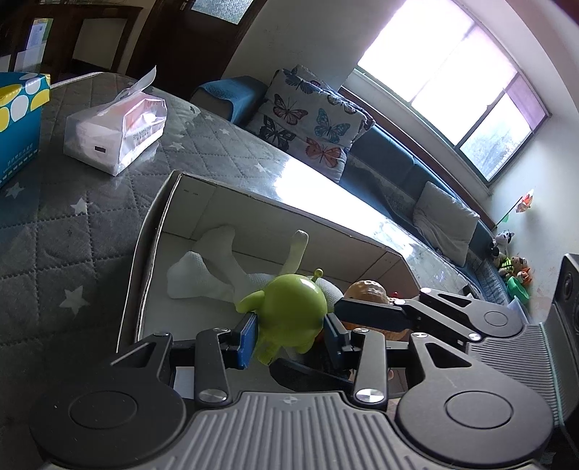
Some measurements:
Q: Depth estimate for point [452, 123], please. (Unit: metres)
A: 2.181
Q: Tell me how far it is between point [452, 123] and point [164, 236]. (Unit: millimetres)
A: 2964
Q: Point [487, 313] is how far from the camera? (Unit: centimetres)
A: 14.4
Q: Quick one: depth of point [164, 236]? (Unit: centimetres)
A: 22.4
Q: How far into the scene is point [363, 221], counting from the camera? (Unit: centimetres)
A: 49.3
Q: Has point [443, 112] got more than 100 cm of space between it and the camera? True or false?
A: True.
